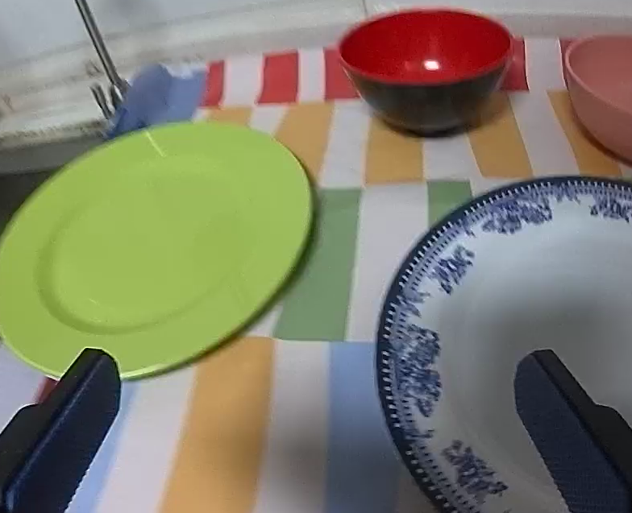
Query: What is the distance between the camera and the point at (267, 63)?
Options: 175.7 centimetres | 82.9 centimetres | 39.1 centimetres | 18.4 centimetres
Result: 39.1 centimetres
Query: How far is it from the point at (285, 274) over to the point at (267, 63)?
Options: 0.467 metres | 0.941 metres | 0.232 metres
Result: 0.232 metres
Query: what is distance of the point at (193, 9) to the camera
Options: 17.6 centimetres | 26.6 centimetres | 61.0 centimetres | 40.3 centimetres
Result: 40.3 centimetres
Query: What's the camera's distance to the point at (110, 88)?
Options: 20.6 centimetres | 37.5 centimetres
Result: 37.5 centimetres
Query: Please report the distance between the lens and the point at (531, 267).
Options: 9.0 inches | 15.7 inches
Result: 9.0 inches
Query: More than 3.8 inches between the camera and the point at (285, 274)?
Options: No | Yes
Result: Yes
